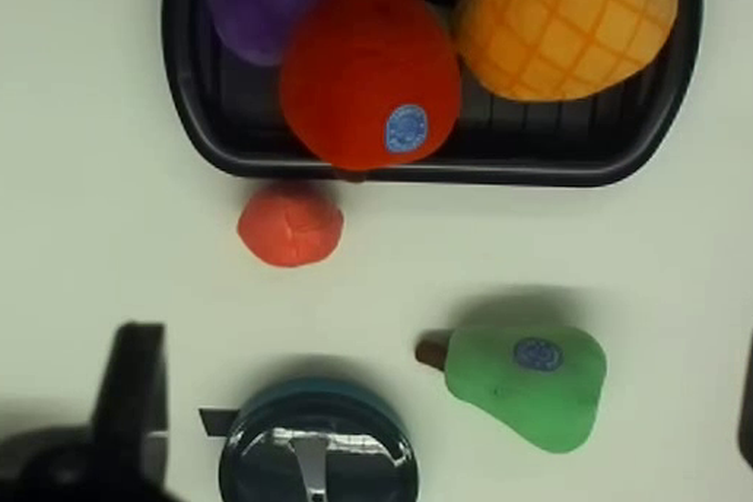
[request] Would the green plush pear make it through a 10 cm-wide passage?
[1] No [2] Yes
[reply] 2
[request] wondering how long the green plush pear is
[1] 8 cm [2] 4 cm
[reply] 1
